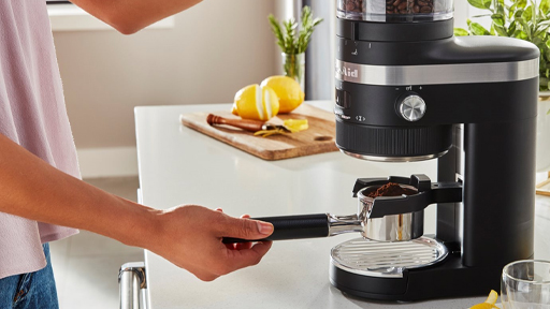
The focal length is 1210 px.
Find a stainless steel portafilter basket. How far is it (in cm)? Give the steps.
Location: (349, 223)
Edge pixels: (222, 238), (422, 217)
Apparent size = √((422 - 222)² + (238 - 217)²) = 201 px
Real size ≈ 20.6 cm
Distance from the camera = focal length · real size / apparent size = 1210 · 20.6 / 201 = 124.0 cm
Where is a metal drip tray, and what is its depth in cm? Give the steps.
Location: (387, 256)
Edge pixels: (331, 259), (447, 253)
Apparent size = √((447 - 331)² + (259 - 253)²) = 116 px
Real size ≈ 12.4 cm
Distance from the camera = focal length · real size / apparent size = 1210 · 12.4 / 116 = 129.3 cm
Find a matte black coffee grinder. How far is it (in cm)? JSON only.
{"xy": [423, 122], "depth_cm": 122.2}
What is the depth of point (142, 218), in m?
1.113
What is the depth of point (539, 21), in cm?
154.4
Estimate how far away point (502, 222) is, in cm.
124.6
